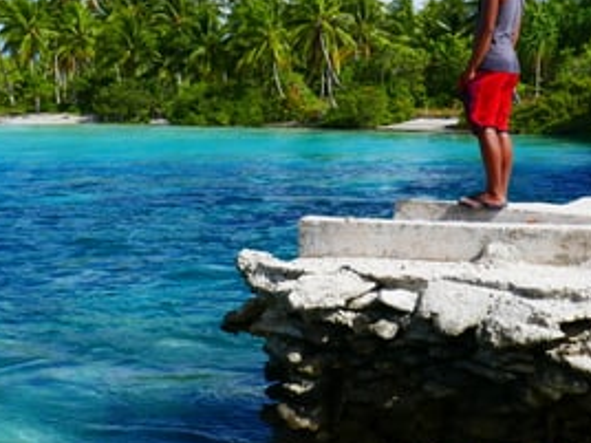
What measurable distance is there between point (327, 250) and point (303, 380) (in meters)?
1.08

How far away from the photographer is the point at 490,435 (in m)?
6.78

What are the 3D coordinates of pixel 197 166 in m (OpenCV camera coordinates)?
(-3.64, -2.08, 36.44)

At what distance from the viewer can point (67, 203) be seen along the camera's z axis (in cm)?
2517

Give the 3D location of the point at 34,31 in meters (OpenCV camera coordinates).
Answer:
(-19.73, -14.40, 74.02)

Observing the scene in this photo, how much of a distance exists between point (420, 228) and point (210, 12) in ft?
214

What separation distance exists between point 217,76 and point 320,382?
66331 millimetres

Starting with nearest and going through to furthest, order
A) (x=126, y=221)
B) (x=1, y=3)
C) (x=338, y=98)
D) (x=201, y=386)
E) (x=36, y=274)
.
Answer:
(x=201, y=386) → (x=36, y=274) → (x=126, y=221) → (x=338, y=98) → (x=1, y=3)

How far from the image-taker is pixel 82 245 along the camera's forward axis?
18506 mm

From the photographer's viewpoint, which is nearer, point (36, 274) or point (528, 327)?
point (528, 327)

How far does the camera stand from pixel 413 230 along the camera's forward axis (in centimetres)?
748

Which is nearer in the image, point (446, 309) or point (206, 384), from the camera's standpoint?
point (446, 309)

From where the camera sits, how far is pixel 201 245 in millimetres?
18047

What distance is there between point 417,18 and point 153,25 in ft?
66.7

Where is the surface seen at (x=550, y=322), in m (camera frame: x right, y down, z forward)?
(1.62, 0.64, 6.11)

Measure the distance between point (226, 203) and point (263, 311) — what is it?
56.1 feet

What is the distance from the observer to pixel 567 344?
243 inches

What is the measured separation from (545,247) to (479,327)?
1.22 meters

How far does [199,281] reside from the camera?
14809mm

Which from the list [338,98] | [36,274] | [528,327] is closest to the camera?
[528,327]

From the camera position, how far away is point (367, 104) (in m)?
61.1

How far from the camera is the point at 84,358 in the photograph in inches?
427
